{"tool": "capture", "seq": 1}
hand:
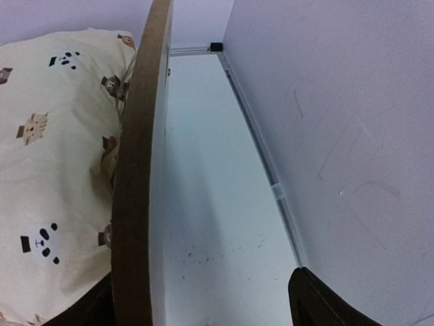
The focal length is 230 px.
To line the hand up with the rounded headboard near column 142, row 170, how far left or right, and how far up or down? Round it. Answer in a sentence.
Translate 0.02 m left and 0.06 m up.

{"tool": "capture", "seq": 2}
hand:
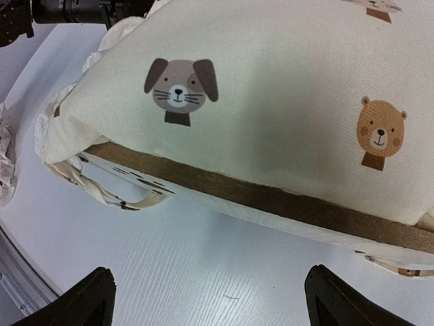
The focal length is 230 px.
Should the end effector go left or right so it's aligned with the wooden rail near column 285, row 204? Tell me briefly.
Right!

